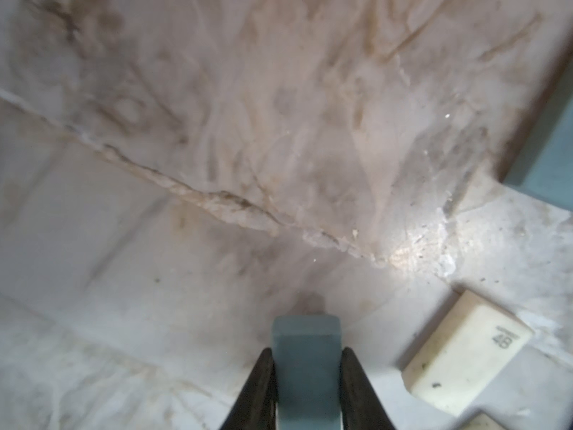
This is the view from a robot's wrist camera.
- If you measured the cream eraser at (479, 336) with a tape, what would you get along its longest side?
a: 0.09 meters b: 0.04 meters c: 0.02 meters
- b
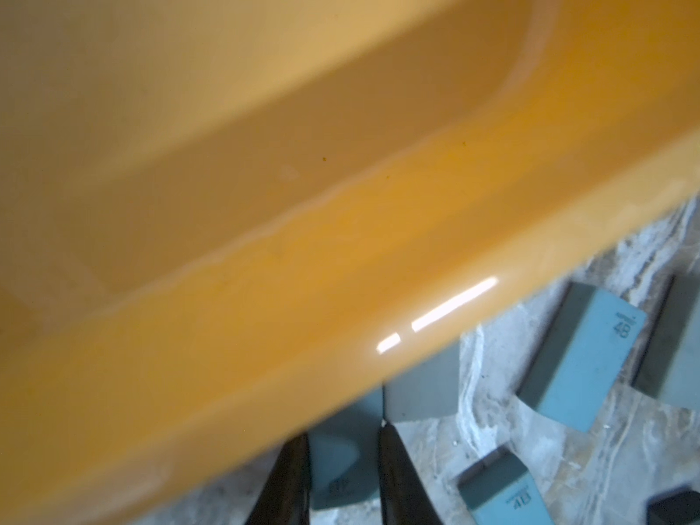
- If you measured the blue-grey eraser at (596, 325) with a tape, what would you get along its longest side?
a: 0.02 meters b: 0.07 meters c: 0.04 meters
- c
